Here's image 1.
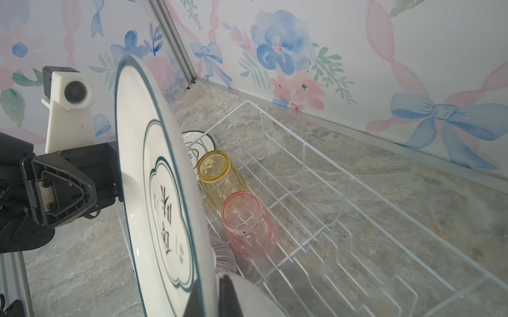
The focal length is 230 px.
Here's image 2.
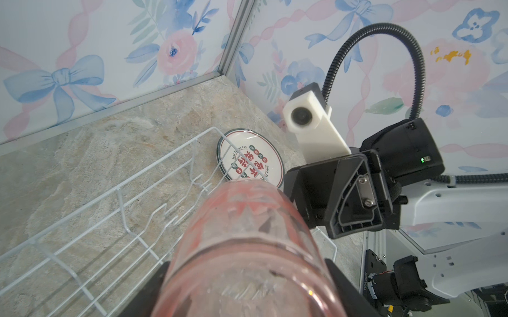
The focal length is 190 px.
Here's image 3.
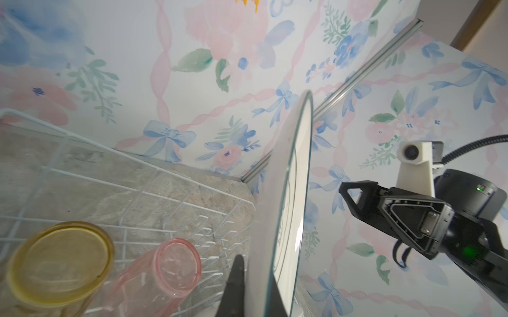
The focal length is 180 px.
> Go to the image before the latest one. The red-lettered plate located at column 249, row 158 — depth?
Roughly 52.5 cm
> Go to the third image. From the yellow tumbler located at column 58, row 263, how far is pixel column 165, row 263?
Roughly 9.0 cm
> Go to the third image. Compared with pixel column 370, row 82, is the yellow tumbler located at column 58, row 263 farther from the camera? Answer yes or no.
No
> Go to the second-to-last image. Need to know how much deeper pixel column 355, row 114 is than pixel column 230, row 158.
Roughly 12.3 cm
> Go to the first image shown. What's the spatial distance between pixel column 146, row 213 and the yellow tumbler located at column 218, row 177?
Roughly 22.3 cm
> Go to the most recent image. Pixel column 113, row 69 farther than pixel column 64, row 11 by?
Roughly 7.3 cm
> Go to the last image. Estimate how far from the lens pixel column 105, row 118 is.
Roughly 36.0 cm
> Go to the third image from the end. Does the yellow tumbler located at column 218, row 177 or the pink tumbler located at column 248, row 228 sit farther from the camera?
The yellow tumbler
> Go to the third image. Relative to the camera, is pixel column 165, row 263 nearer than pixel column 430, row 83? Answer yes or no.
Yes
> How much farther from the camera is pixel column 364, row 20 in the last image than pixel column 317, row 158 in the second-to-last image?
36.4 cm
